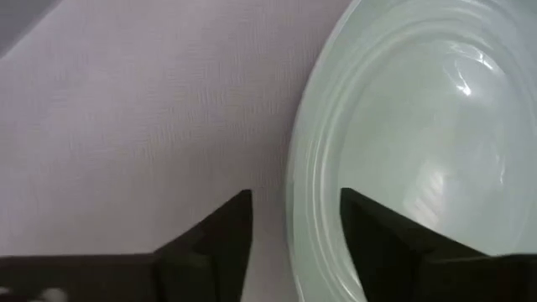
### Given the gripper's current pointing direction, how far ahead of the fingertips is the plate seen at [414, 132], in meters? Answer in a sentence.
In the pointing direction, the distance still to close between the jaws and the plate seen at [414, 132] is 0.073m.

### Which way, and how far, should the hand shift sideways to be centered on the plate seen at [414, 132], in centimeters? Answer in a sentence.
I need to move sideways to line up with the plate seen at [414, 132], and the move is 8.3cm to the right.

